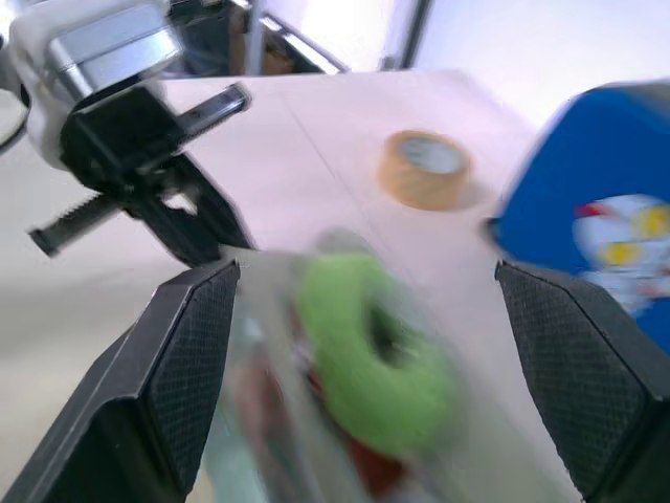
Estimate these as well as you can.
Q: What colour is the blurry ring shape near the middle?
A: Light green
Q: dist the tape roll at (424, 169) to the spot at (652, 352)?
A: 0.401 metres
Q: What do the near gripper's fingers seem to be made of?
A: They seem to be made of textured plastic or rubber.
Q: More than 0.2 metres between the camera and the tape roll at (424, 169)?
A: yes
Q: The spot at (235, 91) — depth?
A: 0.217 metres
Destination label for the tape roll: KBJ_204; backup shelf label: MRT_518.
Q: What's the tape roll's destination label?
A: The tape roll's destination label is KBJ_204.
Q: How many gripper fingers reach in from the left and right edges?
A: Two fingers
